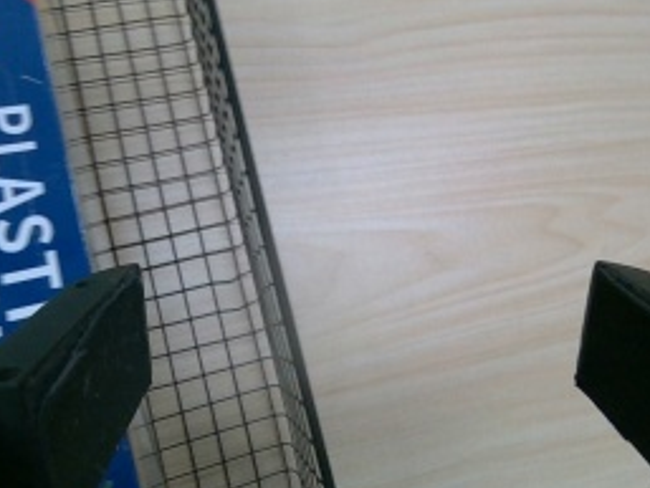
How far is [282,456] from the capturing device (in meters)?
0.246

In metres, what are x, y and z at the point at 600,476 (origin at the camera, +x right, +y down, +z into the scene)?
(0.140, 0.118, 0.277)

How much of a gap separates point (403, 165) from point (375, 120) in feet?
0.089

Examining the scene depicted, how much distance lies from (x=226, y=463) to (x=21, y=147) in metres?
0.159

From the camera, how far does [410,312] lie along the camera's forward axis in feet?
0.883

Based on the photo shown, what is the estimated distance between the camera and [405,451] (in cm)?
25.8

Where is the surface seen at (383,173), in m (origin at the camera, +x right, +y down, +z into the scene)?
(0.029, -0.035, 0.278)

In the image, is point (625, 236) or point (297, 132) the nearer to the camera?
point (297, 132)

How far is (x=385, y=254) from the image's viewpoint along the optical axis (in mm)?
271

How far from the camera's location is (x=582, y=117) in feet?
1.019

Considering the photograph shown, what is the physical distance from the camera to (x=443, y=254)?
0.912 feet

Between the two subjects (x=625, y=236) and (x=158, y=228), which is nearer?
(x=158, y=228)

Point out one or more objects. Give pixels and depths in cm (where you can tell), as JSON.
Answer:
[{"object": "wire basket", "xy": [261, 271]}, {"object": "bare table", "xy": [534, 117], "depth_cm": 30.4}]

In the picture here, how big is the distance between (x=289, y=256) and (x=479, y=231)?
10.0 cm

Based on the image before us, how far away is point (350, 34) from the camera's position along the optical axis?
0.286 meters

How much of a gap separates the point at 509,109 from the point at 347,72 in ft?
0.300

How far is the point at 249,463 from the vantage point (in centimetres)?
24.2

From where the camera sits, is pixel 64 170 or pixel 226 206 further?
pixel 226 206
